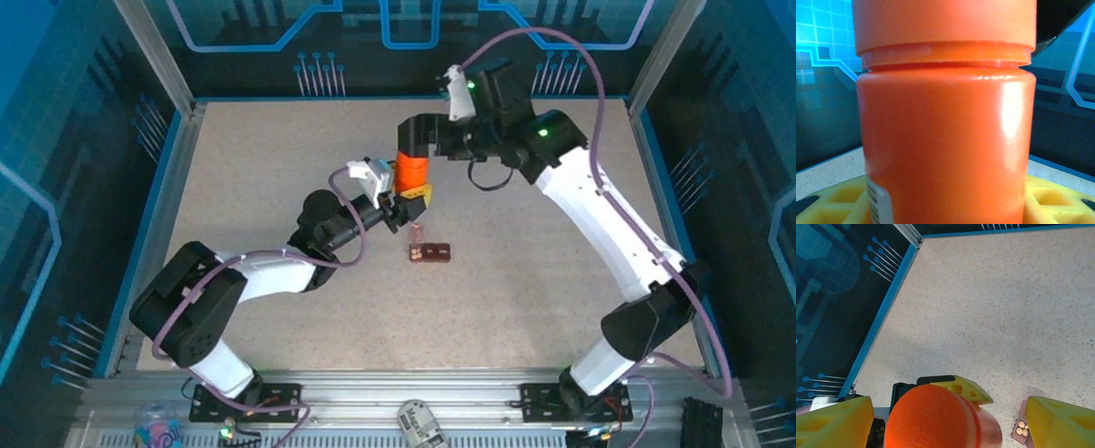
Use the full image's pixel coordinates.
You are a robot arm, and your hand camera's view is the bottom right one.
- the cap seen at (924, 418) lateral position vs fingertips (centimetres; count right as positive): -1.3
